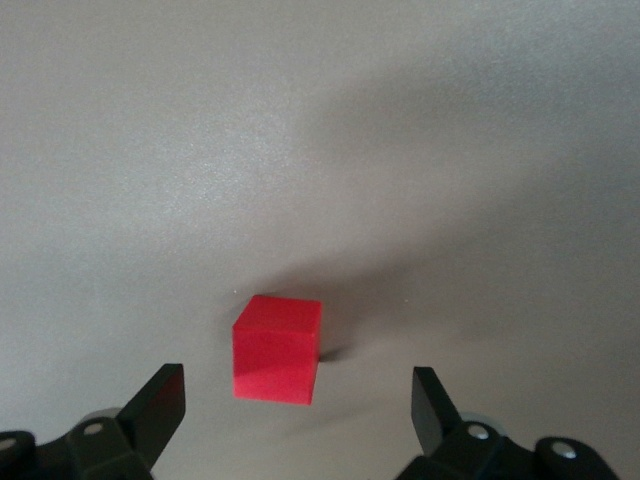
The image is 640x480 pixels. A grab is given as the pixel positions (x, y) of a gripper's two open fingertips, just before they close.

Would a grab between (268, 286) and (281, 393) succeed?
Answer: Yes

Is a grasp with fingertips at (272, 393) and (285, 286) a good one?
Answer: Yes

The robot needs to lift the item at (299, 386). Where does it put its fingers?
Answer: [[225, 335], [341, 348]]

